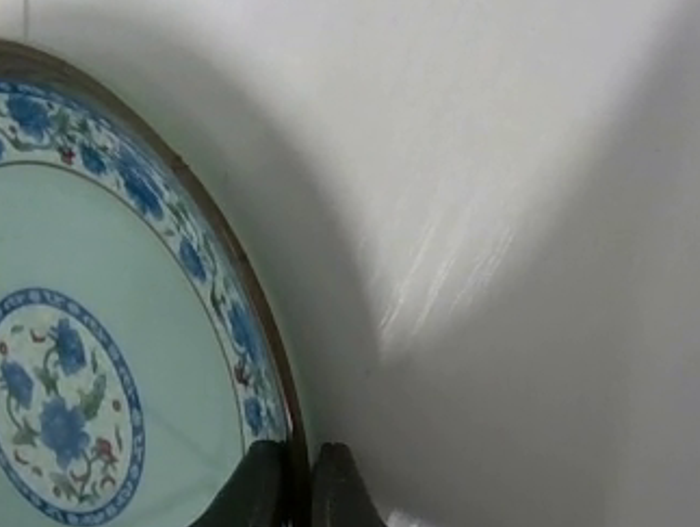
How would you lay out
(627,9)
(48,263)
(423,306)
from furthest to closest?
(48,263)
(423,306)
(627,9)

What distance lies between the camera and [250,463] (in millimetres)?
126

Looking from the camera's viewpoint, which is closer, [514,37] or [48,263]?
[514,37]

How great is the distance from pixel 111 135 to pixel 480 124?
0.068m

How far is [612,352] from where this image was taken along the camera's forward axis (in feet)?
0.401

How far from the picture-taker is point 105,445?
0.174 metres

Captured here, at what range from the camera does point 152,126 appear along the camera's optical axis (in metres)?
0.161

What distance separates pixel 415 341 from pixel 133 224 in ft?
0.191

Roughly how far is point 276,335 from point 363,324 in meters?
0.015

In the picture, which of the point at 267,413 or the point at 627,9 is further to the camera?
the point at 267,413

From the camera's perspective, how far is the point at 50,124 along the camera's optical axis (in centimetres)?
16.2

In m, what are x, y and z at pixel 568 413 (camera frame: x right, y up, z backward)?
(0.033, -0.023, -0.127)

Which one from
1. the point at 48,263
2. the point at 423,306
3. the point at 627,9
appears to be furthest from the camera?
the point at 48,263

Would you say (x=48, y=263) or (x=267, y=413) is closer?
(x=267, y=413)

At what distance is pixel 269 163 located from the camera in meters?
0.148

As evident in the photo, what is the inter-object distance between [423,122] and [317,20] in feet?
0.081

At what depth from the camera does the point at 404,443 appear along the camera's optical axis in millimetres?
141

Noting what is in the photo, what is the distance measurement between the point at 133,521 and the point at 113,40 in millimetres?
96

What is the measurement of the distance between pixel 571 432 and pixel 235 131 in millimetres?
76

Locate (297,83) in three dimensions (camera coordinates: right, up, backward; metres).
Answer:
(-0.009, 0.029, -0.144)

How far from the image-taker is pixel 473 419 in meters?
0.135

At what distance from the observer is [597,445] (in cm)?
12.5

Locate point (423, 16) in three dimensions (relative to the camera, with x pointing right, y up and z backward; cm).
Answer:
(1.1, 3.6, -13.1)
